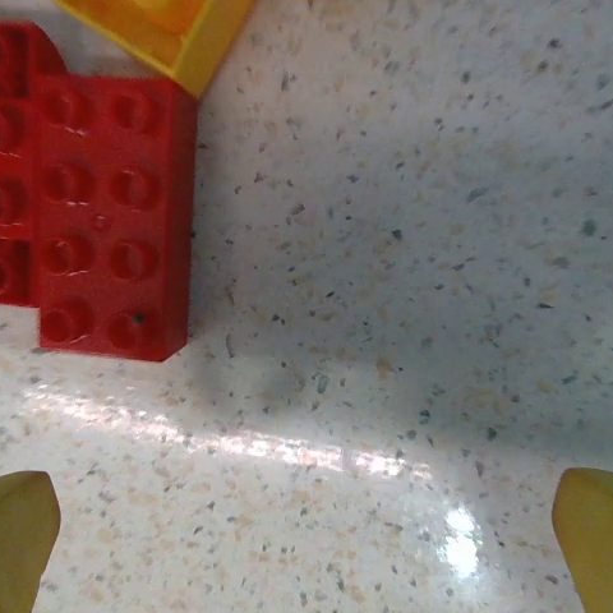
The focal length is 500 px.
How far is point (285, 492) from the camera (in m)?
0.137
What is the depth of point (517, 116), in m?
0.117
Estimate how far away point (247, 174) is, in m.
0.125
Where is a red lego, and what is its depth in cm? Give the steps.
Location: (118, 160)
Edges: (108, 354), (117, 79)
Size in pixels = sqrt((117 - 108)^2 + (354 - 79)^2) = 275 px
Physical size ≈ 6.0 cm
Distance = focal length * physical size / size in pixels = 500 * 6.0 / 275 = 10.9 cm
